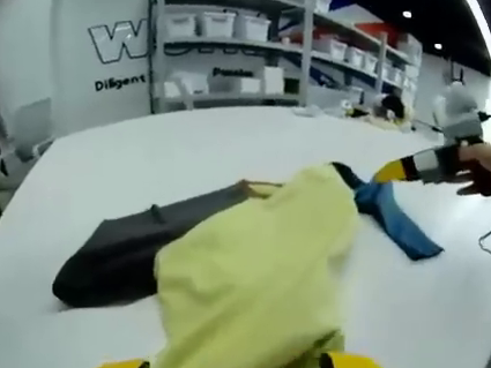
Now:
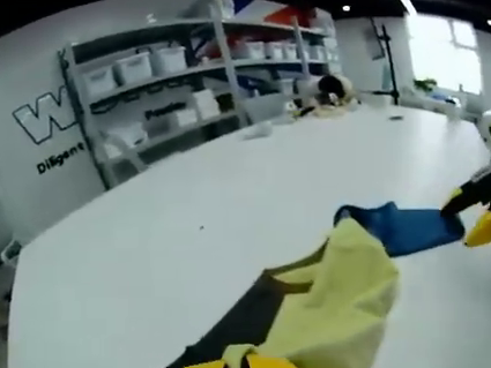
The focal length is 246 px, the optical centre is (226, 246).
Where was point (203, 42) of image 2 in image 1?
[291, 24]
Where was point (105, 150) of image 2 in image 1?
[164, 88]
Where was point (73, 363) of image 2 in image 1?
[67, 207]
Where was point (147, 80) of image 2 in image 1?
[225, 39]
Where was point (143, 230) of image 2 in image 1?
[173, 142]
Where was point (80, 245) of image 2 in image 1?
[114, 141]
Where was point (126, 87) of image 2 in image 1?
[204, 38]
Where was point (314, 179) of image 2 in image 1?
[335, 153]
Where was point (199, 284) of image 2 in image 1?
[199, 180]
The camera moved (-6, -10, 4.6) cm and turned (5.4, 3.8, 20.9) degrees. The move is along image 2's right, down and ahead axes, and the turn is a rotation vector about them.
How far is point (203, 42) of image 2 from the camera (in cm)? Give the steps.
Match in image 1: (291, 24)
Lens distortion: too large to triangulate
Estimated depth: about 234.5 cm
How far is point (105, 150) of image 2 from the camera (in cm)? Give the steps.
Match in image 1: (164, 88)
Lens distortion: too large to triangulate
Estimated depth: about 169.7 cm
